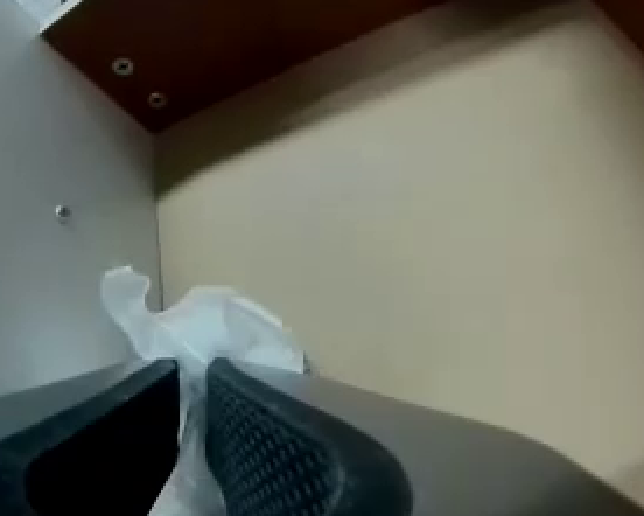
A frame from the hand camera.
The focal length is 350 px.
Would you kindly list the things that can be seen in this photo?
In view are two gripper fingers with dark pads, a crumpled whitish item, a dark reddish-brown panel, a grey panel, a beige surface and some screws.

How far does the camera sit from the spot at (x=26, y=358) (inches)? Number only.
3.3

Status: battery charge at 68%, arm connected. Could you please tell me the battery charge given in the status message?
The battery charge is 68%.

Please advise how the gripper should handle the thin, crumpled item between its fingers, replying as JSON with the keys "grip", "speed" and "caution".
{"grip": "gentle but secure", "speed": "slow", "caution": "avoid tearing it or snagging it on nearby edges"}

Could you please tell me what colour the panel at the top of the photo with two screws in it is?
Dark reddish brown

